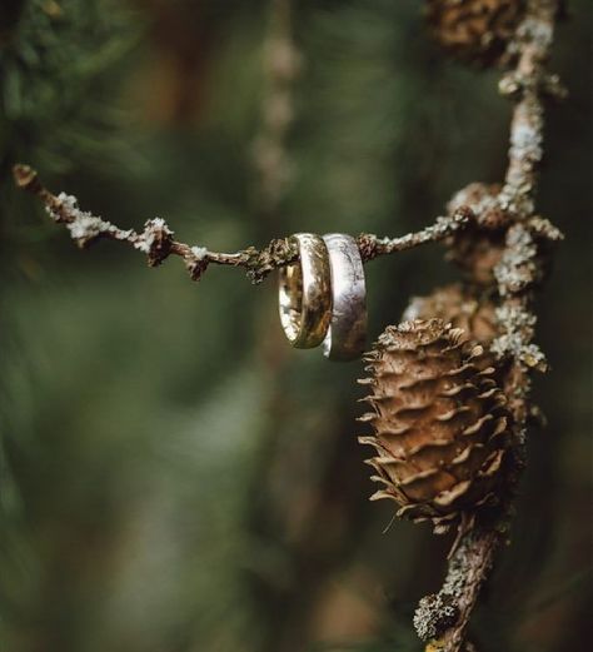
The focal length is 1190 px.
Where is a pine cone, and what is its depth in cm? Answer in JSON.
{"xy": [435, 422], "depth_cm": 19.7}
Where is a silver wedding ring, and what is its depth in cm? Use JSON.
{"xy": [345, 299], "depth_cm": 19.5}
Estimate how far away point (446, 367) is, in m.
0.20
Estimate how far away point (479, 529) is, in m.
0.21
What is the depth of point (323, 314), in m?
0.20
